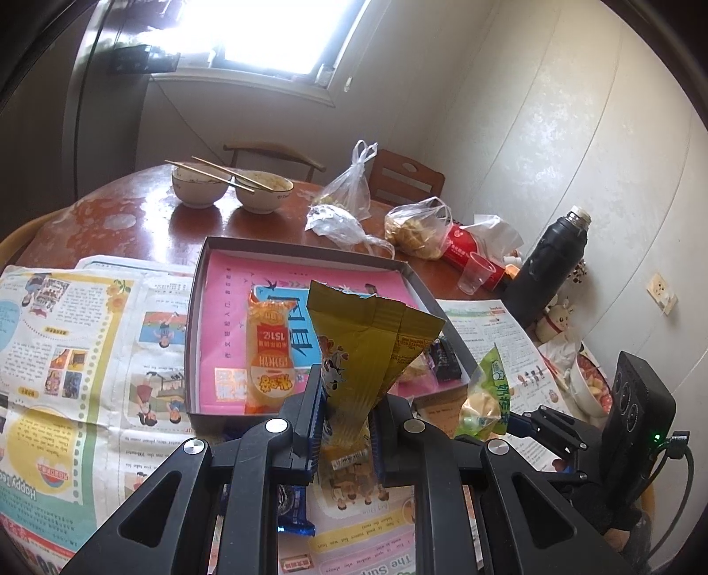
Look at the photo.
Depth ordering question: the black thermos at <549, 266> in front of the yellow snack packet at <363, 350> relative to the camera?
no
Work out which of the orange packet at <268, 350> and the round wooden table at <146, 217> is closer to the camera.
the orange packet
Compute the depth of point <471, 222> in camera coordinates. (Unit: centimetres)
roughly 115.0 cm
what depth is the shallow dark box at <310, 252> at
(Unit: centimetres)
roughly 36.5 cm
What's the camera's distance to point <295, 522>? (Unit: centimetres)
roughly 13.3 cm
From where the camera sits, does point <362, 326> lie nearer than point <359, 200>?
yes
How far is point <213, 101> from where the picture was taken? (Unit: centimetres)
roughly 86.1 cm
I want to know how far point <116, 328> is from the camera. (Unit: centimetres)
roughly 19.5 cm
